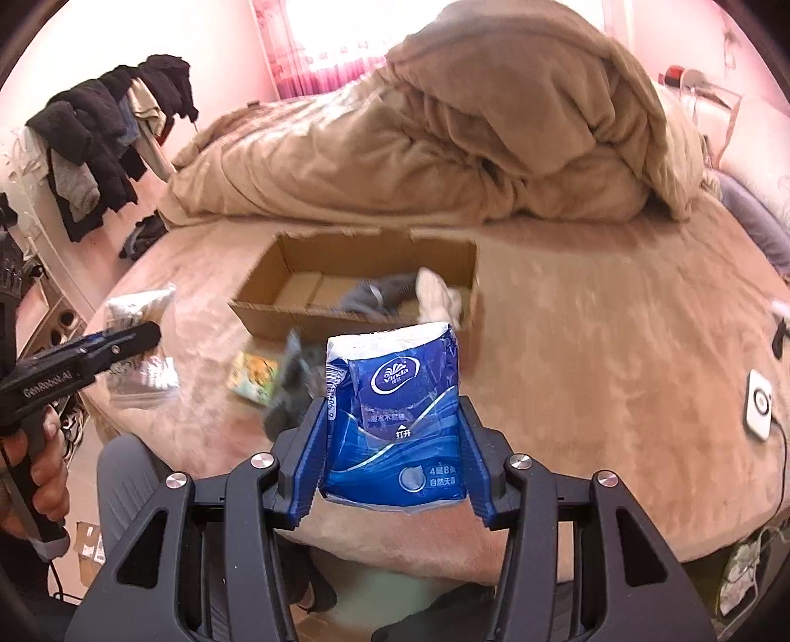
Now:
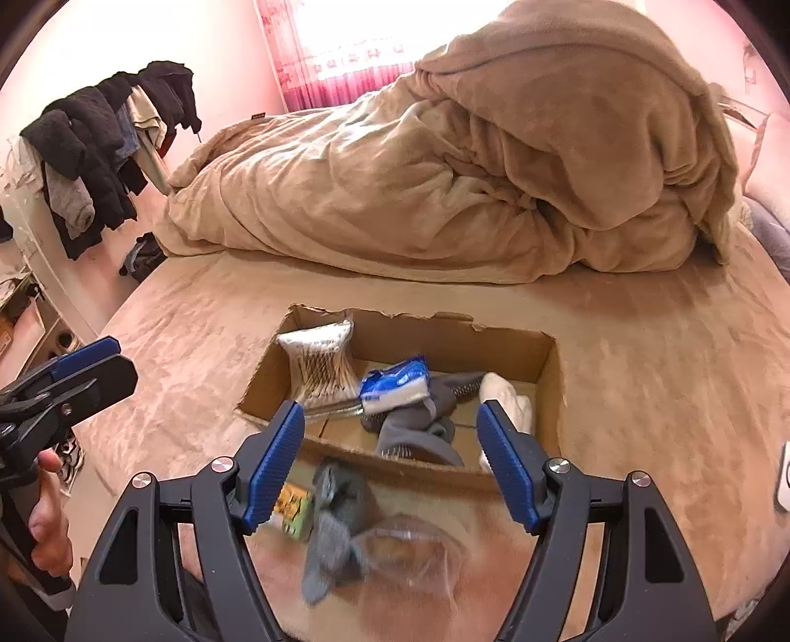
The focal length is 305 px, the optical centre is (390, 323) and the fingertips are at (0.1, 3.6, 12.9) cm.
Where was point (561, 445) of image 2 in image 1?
[476, 319]
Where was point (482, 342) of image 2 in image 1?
[420, 253]
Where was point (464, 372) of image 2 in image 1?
[406, 273]
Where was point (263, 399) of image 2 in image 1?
[253, 294]
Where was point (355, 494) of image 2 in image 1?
[314, 354]
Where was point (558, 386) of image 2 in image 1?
[474, 273]
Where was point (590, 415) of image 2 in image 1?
[518, 313]
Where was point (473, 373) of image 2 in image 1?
[413, 273]
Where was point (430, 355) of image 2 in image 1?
[382, 267]
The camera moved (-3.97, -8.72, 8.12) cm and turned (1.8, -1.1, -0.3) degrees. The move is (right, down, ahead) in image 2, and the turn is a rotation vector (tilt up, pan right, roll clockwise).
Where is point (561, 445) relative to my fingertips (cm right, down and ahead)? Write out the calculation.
Match in image 1: (476, 319)
Lens distortion: too large to triangulate
Depth ≈ 16.8 cm
Right of the camera ≈ 11.4 cm
Down from the camera ≈ 8.1 cm
From the fingertips = (right, down, depth) − fingertips = (11.4, 8.1, 16.8) − (0.1, 3.6, 12.9) = (11.3, 4.5, 3.9) cm
Between the fingers? no
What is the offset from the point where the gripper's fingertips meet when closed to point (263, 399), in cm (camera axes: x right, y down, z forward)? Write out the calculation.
Match in image 1: (253, 294)
Lens distortion: too large to triangulate
Depth ≈ 25.6 cm
Right of the camera ≈ -11.6 cm
Down from the camera ≈ 6.9 cm
From the fingertips = (right, down, depth) − fingertips = (-11.6, 6.9, 25.6) − (0.1, 3.6, 12.9) = (-11.7, 3.3, 12.7) cm
Between the fingers? no
